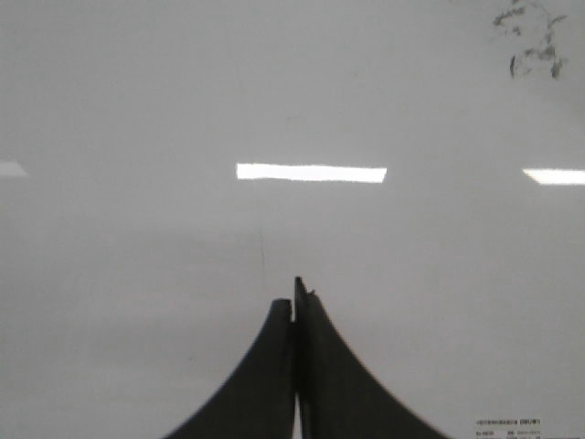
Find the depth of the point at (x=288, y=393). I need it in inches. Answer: 3.0
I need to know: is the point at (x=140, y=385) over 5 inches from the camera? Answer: Yes
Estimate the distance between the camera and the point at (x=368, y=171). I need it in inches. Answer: 12.5
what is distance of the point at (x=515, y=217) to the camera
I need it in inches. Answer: 12.6
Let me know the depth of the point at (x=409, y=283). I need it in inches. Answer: 12.6
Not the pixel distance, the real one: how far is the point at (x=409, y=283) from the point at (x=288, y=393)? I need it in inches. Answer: 10.2
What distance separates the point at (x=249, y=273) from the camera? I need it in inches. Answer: 12.5
